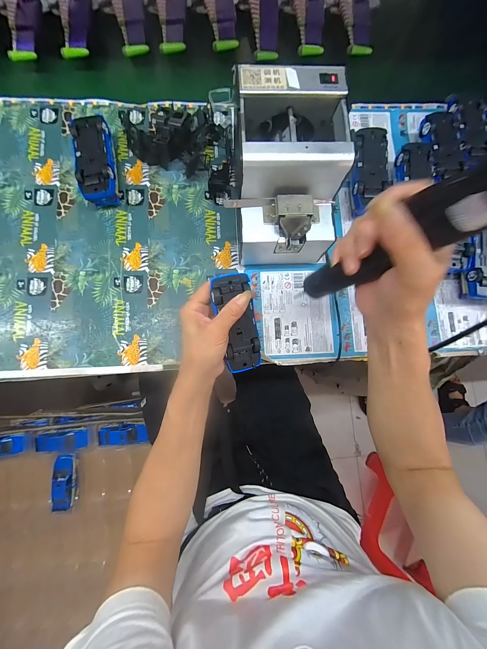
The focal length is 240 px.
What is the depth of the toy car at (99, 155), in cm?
37.4
